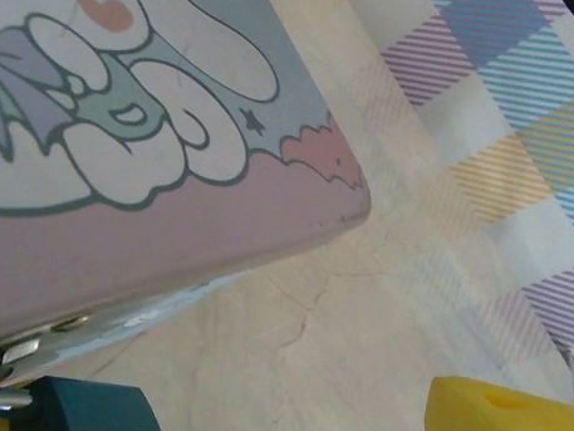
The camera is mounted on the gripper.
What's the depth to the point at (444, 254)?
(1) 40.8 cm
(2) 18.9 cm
(1) 40.8 cm
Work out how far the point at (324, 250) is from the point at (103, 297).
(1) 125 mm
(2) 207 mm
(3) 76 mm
(2) 207 mm
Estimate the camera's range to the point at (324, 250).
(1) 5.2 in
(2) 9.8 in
(2) 9.8 in
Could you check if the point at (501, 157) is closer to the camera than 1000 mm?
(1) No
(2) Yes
(2) Yes
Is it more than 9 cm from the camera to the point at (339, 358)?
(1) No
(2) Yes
(2) Yes
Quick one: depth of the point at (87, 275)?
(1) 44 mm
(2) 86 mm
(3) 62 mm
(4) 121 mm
(1) 44 mm
